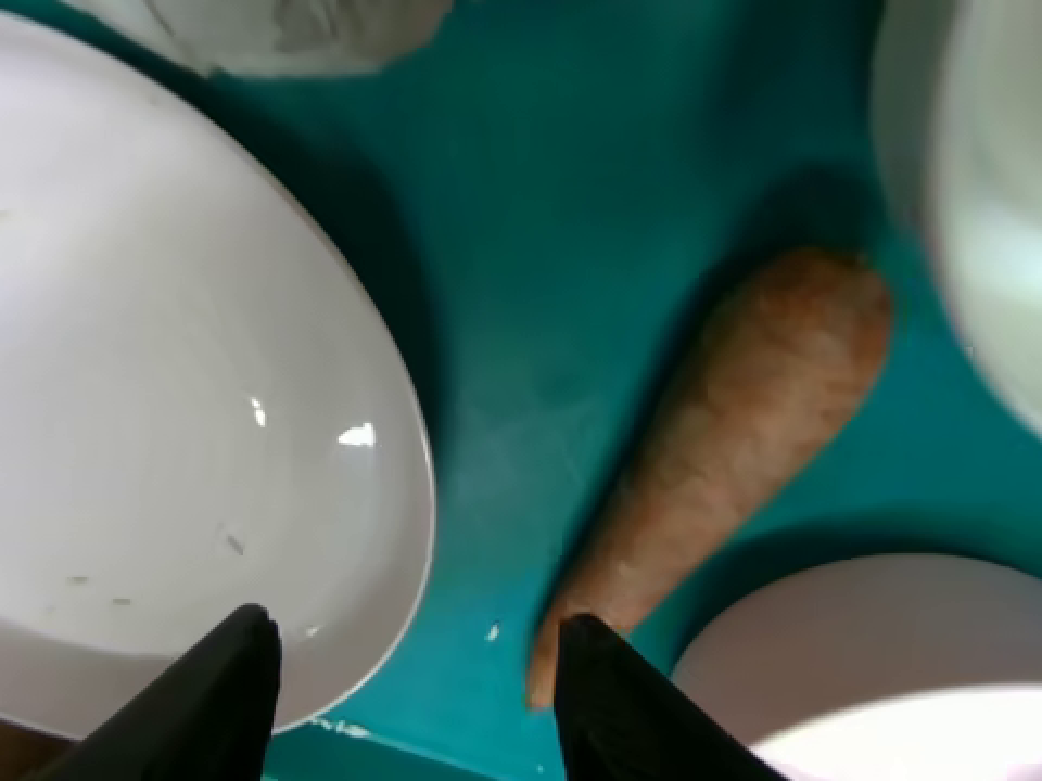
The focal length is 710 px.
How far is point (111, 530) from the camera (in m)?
0.184
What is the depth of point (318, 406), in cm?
15.5
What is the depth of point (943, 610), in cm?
13.3
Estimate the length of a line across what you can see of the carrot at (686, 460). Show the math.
Physical size ≈ 9.2 cm
Endpoints: (561, 586), (874, 273)
Size in pixels = sqrt((874 - 561)^2 + (586 - 273)^2) = 443 px
